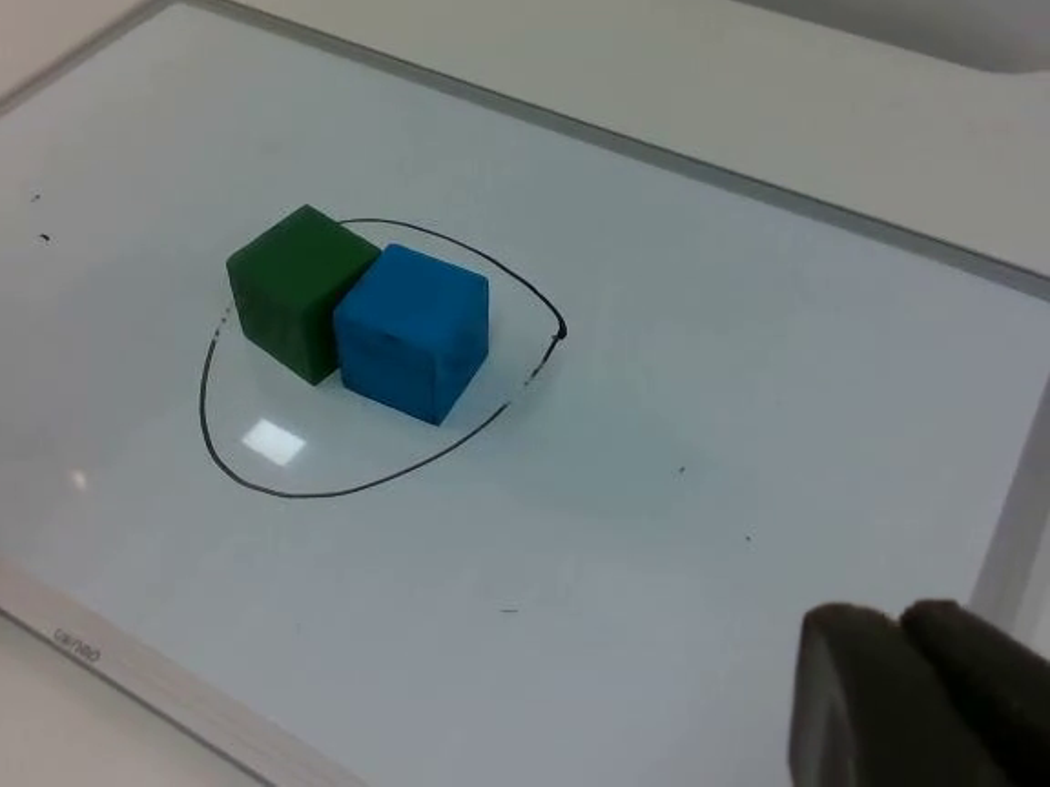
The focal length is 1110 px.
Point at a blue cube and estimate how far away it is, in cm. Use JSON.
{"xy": [414, 328], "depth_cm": 45.5}
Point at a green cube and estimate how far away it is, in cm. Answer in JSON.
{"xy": [299, 290], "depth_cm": 47.1}
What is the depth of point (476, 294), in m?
0.471
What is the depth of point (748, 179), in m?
0.607
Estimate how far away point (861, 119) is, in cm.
65.3
